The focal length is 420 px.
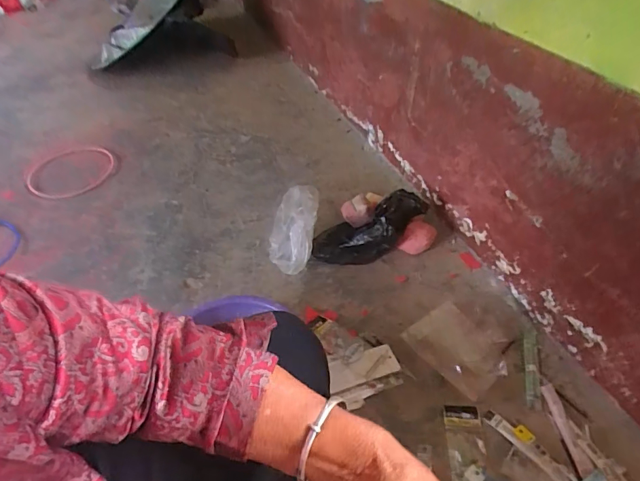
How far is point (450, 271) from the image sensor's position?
104.1 cm

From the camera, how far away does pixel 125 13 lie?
6.382 ft

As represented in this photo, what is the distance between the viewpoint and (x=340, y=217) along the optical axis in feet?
3.74

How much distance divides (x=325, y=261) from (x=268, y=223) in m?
0.19

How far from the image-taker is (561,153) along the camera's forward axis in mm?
777

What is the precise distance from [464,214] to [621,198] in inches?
16.47

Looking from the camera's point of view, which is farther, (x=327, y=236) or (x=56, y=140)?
(x=56, y=140)

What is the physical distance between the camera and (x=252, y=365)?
1.035 ft

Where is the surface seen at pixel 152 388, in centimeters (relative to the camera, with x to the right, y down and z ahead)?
(-12.3, 10.9, 30.9)

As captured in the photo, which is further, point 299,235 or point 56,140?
point 56,140

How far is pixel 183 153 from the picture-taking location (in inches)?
52.50

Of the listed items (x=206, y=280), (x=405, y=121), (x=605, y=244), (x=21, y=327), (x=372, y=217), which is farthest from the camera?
(x=405, y=121)

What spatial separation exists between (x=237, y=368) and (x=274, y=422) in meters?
0.05

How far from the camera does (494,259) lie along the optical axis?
1.01 metres

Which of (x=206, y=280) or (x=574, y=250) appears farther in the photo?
(x=206, y=280)

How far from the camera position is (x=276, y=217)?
43.15 inches

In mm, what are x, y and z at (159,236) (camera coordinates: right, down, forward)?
(-423, -12, 1105)

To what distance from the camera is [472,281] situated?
40.03 inches

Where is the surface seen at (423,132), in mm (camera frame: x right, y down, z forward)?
(295, -308, 1191)

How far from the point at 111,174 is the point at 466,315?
110.0 centimetres

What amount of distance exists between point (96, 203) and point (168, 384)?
1.04 meters

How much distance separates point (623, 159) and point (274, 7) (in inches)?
47.33

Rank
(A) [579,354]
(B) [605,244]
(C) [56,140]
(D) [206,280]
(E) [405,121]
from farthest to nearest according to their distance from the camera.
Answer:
(C) [56,140] > (E) [405,121] > (D) [206,280] > (A) [579,354] > (B) [605,244]
